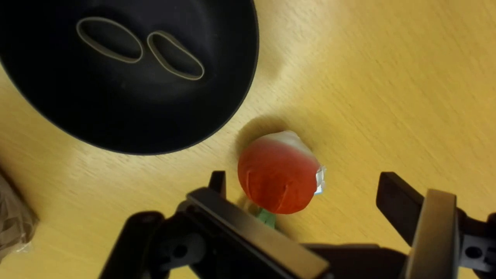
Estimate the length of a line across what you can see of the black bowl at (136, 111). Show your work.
Actual span ≈ 16.3 cm
Opposite edges: (9, 77), (253, 77)
Apparent span = 253 - 9 = 244 px
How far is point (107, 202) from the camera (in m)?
0.316
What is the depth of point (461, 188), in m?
0.348
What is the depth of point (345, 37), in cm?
26.8
